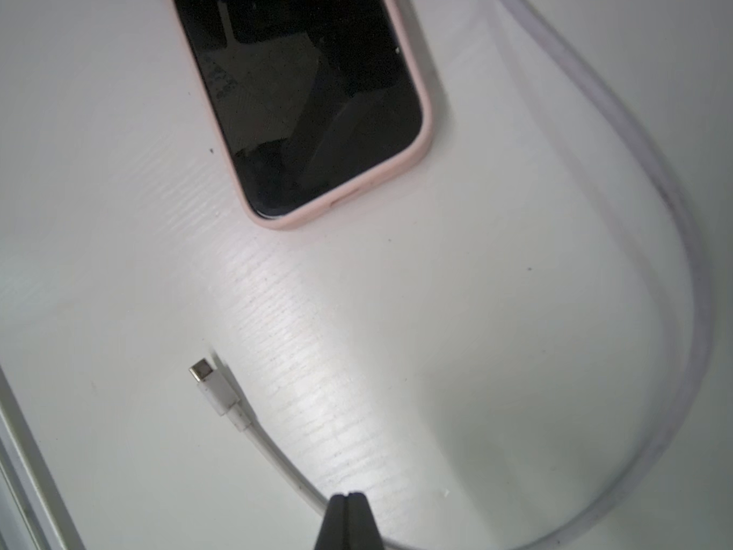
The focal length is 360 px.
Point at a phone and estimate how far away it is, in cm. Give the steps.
Position in the image: (314, 91)
Endpoints: (214, 116), (410, 48)
Span in the image = sqrt((410 - 214)^2 + (116 - 48)^2) = 207 px
True span: about 7.8 cm
Distance from the camera = focal length * true span / span in the image = 360 * 7.8 / 207 = 13.6 cm
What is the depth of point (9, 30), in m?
0.177
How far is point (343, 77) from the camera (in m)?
0.131
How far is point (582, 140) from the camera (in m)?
0.120
